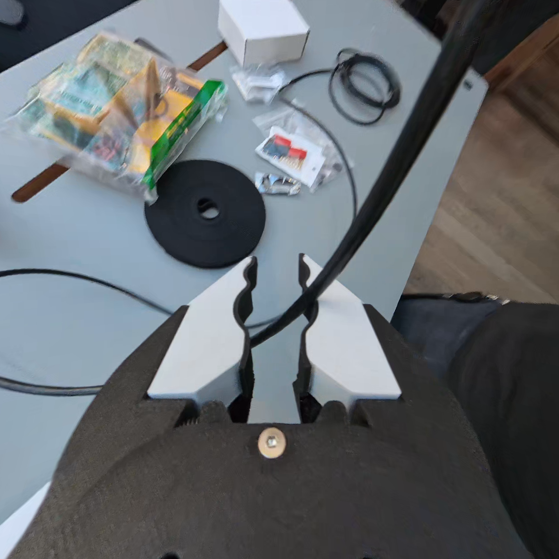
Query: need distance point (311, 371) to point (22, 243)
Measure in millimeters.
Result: I get 443 mm.
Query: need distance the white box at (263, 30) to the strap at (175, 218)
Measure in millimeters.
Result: I get 431 mm.
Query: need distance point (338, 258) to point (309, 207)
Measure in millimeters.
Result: I get 402 mm.
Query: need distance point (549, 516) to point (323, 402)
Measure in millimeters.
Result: I get 305 mm.
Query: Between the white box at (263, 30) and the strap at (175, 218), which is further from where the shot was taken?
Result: The white box is deeper.
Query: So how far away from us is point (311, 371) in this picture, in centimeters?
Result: Depth: 7.0 cm.
